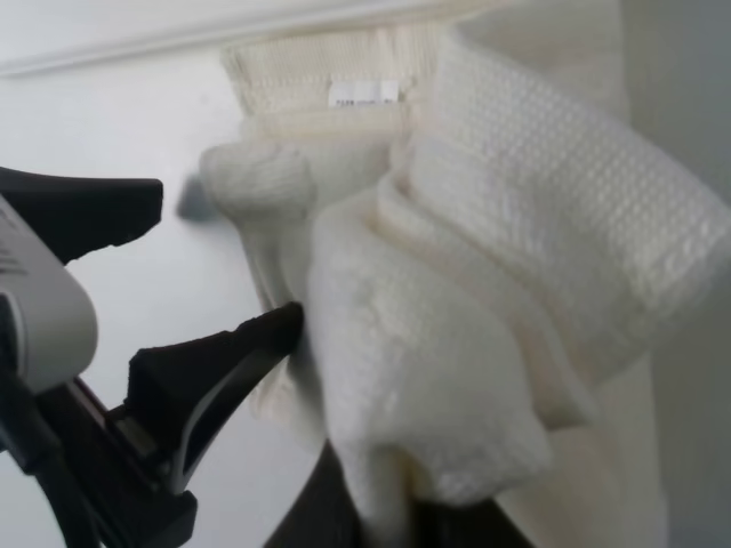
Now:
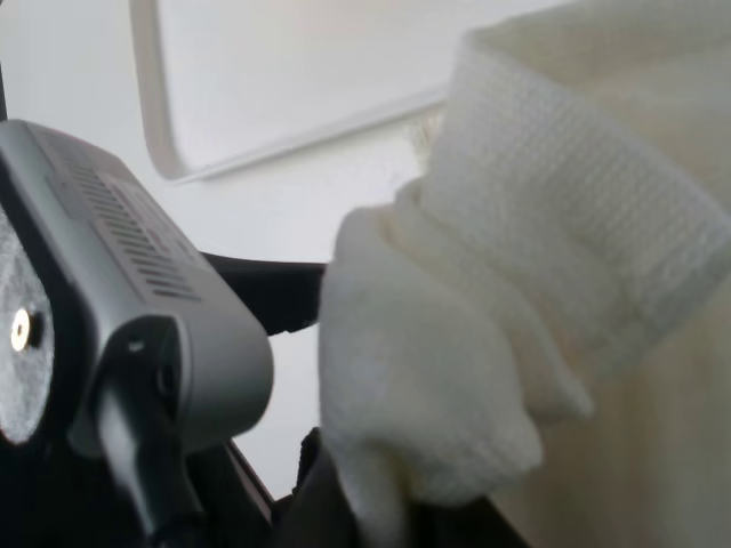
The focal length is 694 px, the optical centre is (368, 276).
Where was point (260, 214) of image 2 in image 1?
[74, 120]
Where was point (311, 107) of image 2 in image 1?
[121, 16]
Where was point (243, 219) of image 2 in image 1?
[56, 124]
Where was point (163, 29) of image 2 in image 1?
out of view
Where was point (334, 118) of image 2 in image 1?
[145, 30]
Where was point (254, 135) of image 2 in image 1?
[61, 37]
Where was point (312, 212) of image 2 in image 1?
[129, 123]
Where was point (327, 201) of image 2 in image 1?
[143, 113]
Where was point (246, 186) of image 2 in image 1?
[56, 90]
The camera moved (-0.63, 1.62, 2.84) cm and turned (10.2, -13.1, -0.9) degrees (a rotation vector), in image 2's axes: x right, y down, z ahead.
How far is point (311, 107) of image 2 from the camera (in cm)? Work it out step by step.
Match in image 1: (121, 16)
Lens distortion: small
Corrected for the turn = (121, 16) rotated by (-10.2, 13.1, 0.9) degrees = (299, 157)
Parallax in y = 157 - 107 = 50 px
Pixels from centre = 157 - 276 = -119 px
Depth = (focal length * move down - pixels from centre * move ahead) / parallax = (694 * 1.62 - (-119) * 2.84) / 50 = (1124.28 - (-337.96)) / 50 = 1462.24 / 50 = 29.2 cm
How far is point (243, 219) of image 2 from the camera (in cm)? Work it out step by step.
Match in image 1: (56, 124)
Lens distortion: small
Corrected for the turn = (56, 124) rotated by (-10.2, 13.1, 0.9) degrees = (238, 253)
Parallax in y = 253 - 219 = 34 px
Pixels from centre = 253 - 276 = -23 px
Depth = (focal length * move down - pixels from centre * move ahead) / parallax = (694 * 1.62 - (-23) * 2.84) / 34 = (1124.28 - (-65.32)) / 34 = 1189.6 / 34 = 35.0 cm
